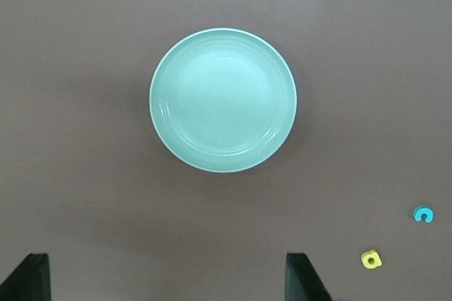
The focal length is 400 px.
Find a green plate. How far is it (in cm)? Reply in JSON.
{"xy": [222, 90], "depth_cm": 54.9}
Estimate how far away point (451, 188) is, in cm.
55.7
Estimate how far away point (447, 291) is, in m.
0.59
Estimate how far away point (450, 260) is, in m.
0.58
